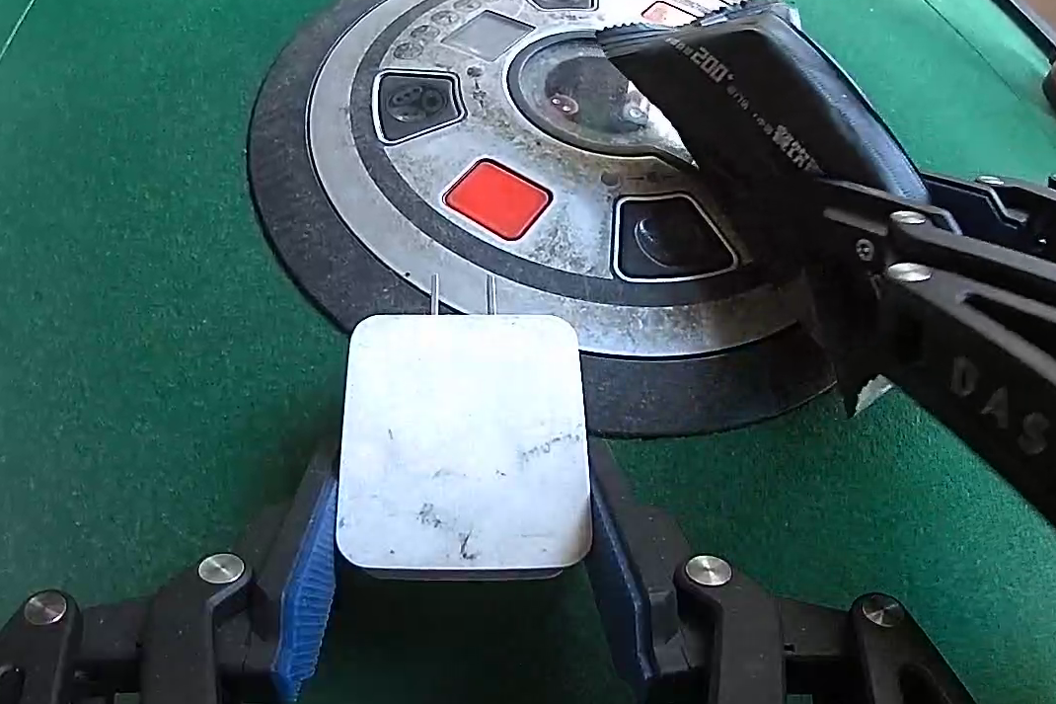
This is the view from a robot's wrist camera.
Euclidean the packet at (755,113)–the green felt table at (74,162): 0.221 m
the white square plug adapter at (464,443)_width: 0.045 m
